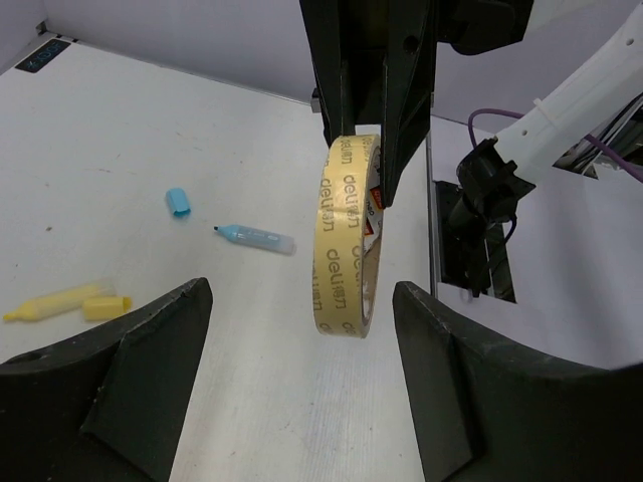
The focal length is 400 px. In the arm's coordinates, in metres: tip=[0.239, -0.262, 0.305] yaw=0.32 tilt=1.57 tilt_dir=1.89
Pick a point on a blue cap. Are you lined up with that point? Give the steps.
Blue cap: at (177, 200)
Going straight down, the gripper lands at: (250, 452)
Error right in the picture ~ -0.128 m
Error up in the picture ~ 0.286 m
Picture right, in the arm's axes = (cos(yaw), sin(yaw)) = (cos(0.32), sin(0.32)) = (0.949, 0.315)
Picture up, in the arm's axes = (-sin(yaw), cos(yaw)) = (-0.315, 0.949)
Move = error right * picture right + error up * picture up = -0.128 * (0.949, 0.315) + 0.286 * (-0.315, 0.949) = (-0.212, 0.231) m
Goal = tip + move = (0.239, -0.262) + (-0.212, 0.231) = (0.027, -0.031) m
Distance to move = sqrt((-0.212)**2 + 0.231**2) = 0.314 m
Lined up (within 0.02 m)? 0.314 >= 0.02, so no
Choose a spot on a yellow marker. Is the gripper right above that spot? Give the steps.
Yellow marker: at (108, 306)
Going straight down, the gripper lands at: (250, 452)
Error right in the picture ~ -0.162 m
Error up in the picture ~ 0.124 m
Picture right, in the arm's axes = (cos(yaw), sin(yaw)) = (cos(0.32), sin(0.32)) = (0.949, 0.315)
Picture up, in the arm's axes = (-sin(yaw), cos(yaw)) = (-0.315, 0.949)
Move = error right * picture right + error up * picture up = -0.162 * (0.949, 0.315) + 0.124 * (-0.315, 0.949) = (-0.193, 0.067) m
Goal = tip + move = (0.239, -0.262) + (-0.193, 0.067) = (0.046, -0.195) m
Distance to move = sqrt((-0.193)**2 + 0.067**2) = 0.204 m
Lined up (within 0.02 m)? 0.204 >= 0.02, so no
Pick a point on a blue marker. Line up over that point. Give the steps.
Blue marker: at (239, 235)
Going straight down, the gripper lands at: (250, 452)
Error right in the picture ~ -0.042 m
Error up in the picture ~ 0.247 m
Picture right, in the arm's axes = (cos(yaw), sin(yaw)) = (cos(0.32), sin(0.32)) = (0.949, 0.315)
Picture up, in the arm's axes = (-sin(yaw), cos(yaw)) = (-0.315, 0.949)
Move = error right * picture right + error up * picture up = -0.042 * (0.949, 0.315) + 0.247 * (-0.315, 0.949) = (-0.118, 0.221) m
Goal = tip + move = (0.239, -0.262) + (-0.118, 0.221) = (0.121, -0.041) m
Distance to move = sqrt((-0.118)**2 + 0.221**2) = 0.251 m
Lined up already (within 0.02 m)? 0.251 >= 0.02, so no
